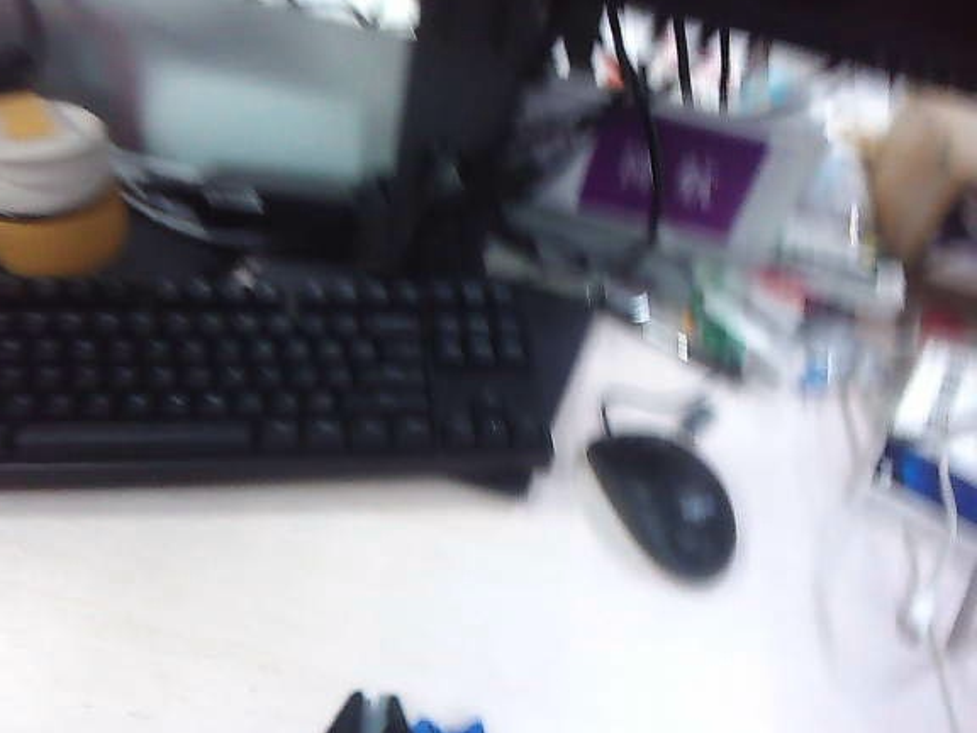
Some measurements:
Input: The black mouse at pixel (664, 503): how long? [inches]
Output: Roughly 3.6 inches.
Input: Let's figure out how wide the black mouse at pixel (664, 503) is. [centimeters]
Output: Something like 5.9 centimeters.
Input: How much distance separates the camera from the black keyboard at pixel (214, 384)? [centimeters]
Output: 43.0 centimeters or so.
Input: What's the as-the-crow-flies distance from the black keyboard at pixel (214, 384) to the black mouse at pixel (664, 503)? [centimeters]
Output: Best guess: 25.9 centimeters.
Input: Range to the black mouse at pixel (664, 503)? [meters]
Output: Its depth is about 0.427 meters.
